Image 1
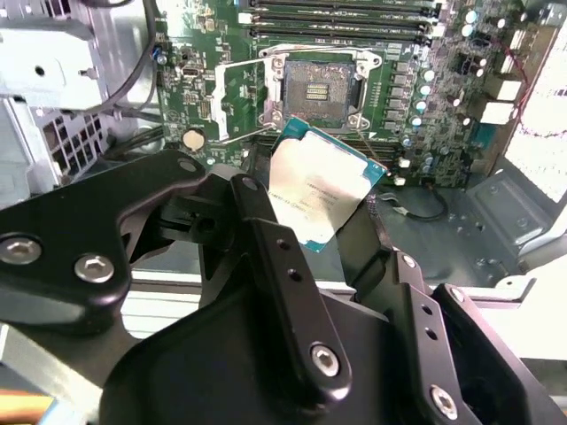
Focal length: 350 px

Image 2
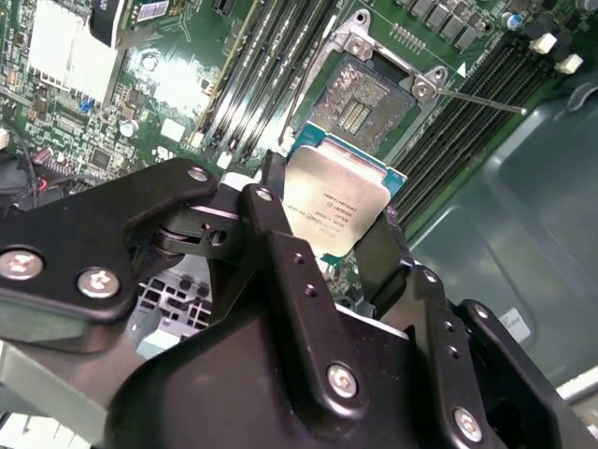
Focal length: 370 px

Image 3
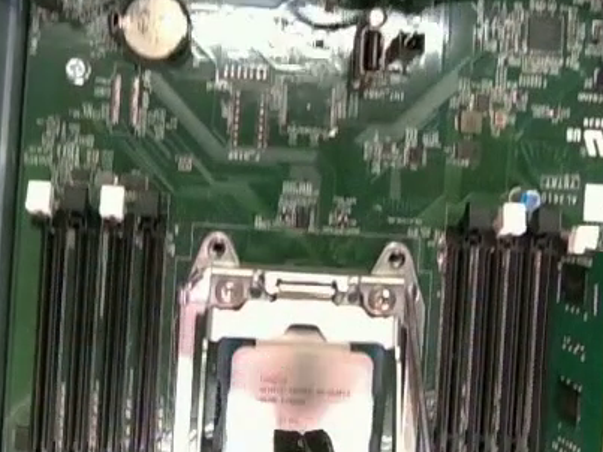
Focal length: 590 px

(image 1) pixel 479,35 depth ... 0.276 m.
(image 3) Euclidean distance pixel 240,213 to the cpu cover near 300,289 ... 0.030 m.
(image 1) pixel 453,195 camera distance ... 0.346 m.
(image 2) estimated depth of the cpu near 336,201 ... 0.145 m.
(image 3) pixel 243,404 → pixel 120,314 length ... 0.046 m.
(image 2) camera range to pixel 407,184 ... 0.253 m.
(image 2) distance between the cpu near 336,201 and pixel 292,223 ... 0.020 m.
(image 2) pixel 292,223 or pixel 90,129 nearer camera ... Pixel 292,223.
